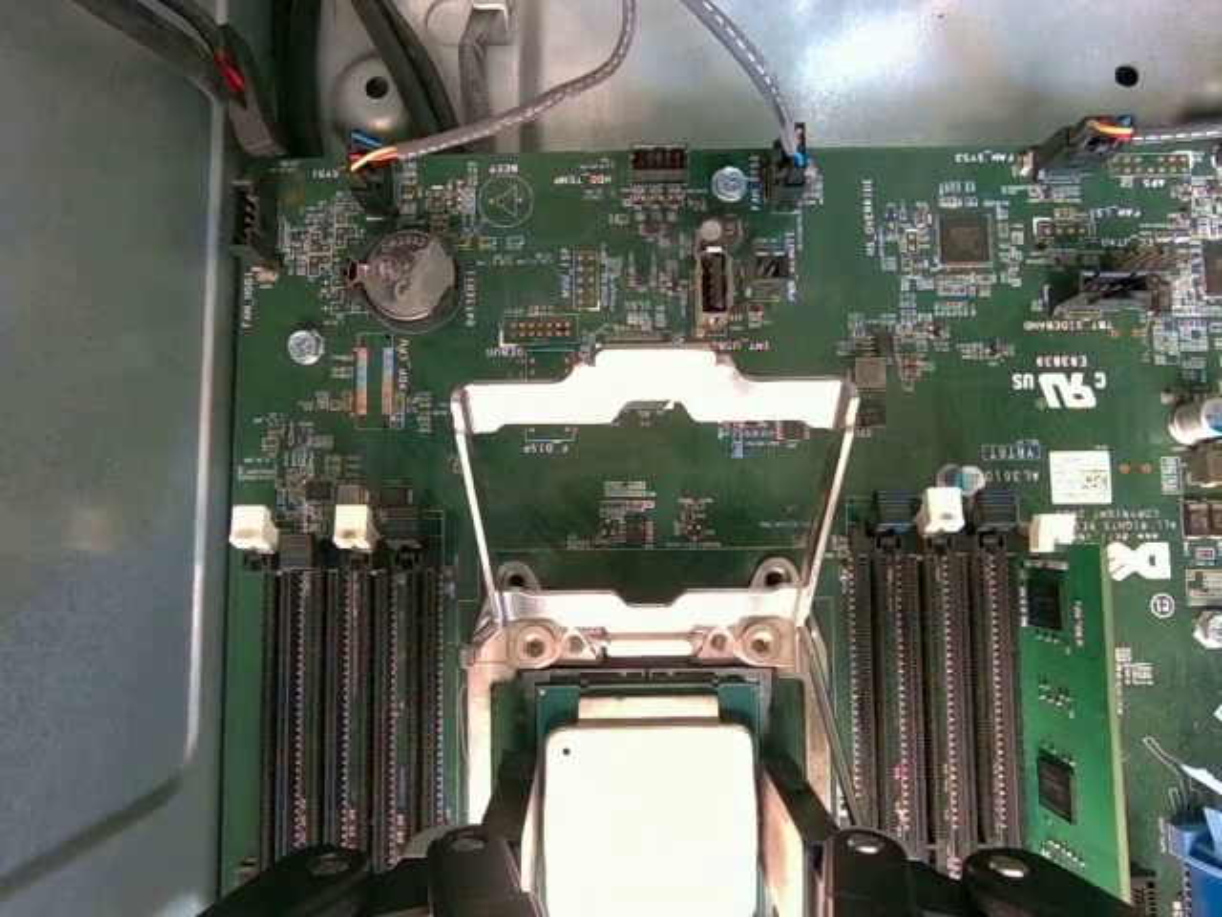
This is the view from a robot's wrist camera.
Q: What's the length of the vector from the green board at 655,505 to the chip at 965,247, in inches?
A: 3.5
